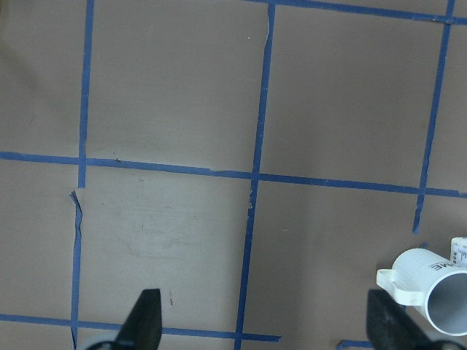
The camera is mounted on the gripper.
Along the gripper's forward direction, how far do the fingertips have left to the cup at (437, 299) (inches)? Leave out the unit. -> 11.6
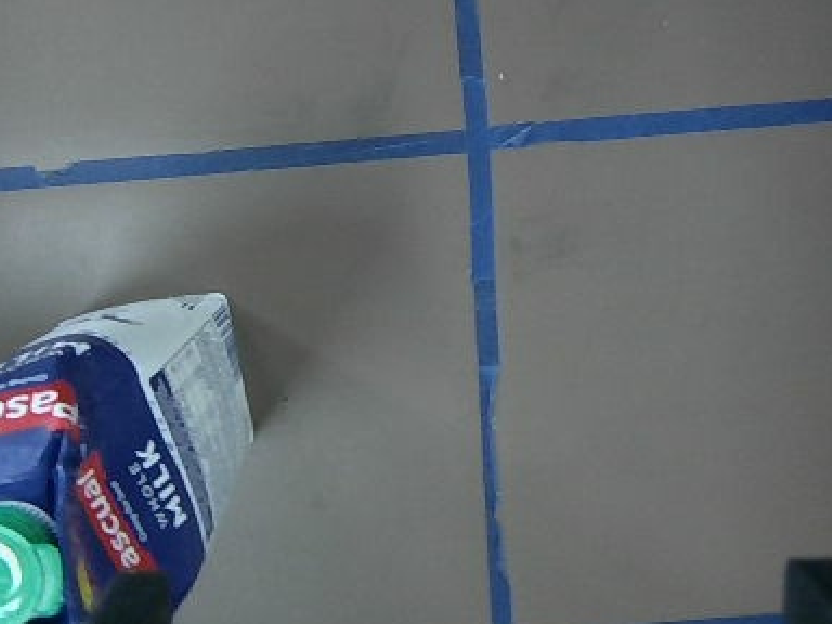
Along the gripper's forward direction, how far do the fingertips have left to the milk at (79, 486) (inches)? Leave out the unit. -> 4.4
